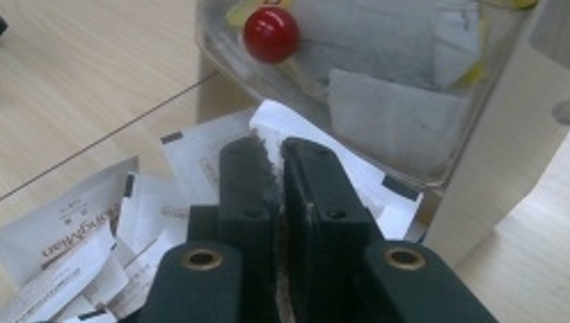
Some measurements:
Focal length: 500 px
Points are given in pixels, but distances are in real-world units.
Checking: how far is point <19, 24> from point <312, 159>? It's about 16.3 in.
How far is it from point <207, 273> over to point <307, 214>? It's about 0.8 in.
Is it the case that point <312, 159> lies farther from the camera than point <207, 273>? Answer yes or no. Yes
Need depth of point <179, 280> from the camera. I'd say 2.6 in.
